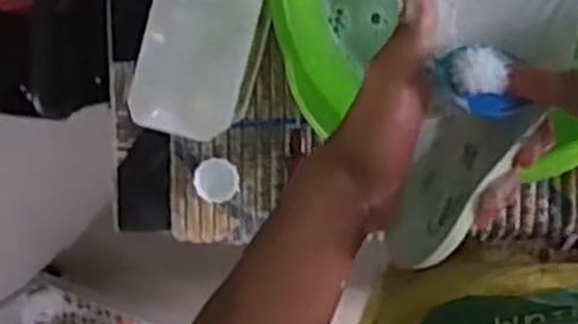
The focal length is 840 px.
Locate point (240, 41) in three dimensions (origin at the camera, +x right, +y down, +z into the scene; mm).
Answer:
(-32, -79, 550)

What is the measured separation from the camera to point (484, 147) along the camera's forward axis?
1.545 ft

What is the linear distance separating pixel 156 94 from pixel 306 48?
0.359ft

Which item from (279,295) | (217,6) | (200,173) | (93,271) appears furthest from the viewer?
(93,271)

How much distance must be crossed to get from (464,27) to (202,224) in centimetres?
32.5

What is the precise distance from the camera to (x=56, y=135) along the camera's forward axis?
176.7 centimetres

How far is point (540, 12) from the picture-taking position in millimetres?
461

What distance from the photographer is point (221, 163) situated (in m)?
0.694

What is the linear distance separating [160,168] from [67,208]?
3.793 ft

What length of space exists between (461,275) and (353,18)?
227 mm

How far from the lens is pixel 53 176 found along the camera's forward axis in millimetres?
1770

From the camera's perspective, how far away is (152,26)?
549 mm

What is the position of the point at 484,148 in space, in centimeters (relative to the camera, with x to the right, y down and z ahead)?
(11.1, -0.8, 47.1)

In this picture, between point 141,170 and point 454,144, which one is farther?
point 141,170

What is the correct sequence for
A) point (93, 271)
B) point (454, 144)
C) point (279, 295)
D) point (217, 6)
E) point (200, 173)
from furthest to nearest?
point (93, 271) > point (200, 173) > point (217, 6) > point (454, 144) > point (279, 295)

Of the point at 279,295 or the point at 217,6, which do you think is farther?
the point at 217,6

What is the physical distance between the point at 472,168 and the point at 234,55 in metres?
0.176

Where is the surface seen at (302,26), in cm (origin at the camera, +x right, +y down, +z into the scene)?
(0.9, -9.3, 57.5)

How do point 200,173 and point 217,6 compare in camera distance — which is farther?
point 200,173

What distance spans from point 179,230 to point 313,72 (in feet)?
0.694

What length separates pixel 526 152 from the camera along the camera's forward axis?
0.449 meters

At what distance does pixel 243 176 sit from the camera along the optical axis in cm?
69.4

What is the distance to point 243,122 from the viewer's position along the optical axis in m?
0.691
